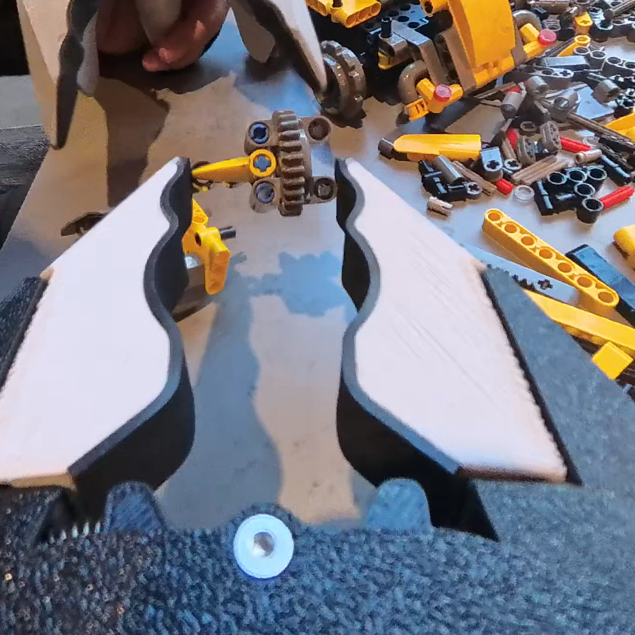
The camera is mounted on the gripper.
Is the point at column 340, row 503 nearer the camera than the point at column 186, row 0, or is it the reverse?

the point at column 340, row 503

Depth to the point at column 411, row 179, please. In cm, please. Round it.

approximately 24 cm

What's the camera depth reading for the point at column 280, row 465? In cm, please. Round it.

approximately 18 cm

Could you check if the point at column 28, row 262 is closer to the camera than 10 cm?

no

